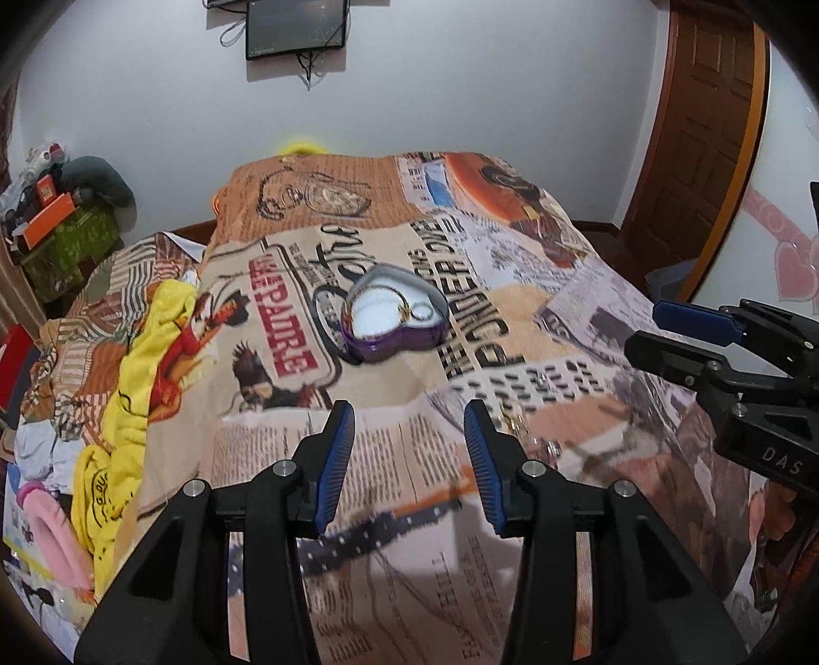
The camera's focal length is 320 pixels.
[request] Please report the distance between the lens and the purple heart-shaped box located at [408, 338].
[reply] 28.5 centimeters
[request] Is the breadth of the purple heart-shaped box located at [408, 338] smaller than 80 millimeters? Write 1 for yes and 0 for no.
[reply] 0
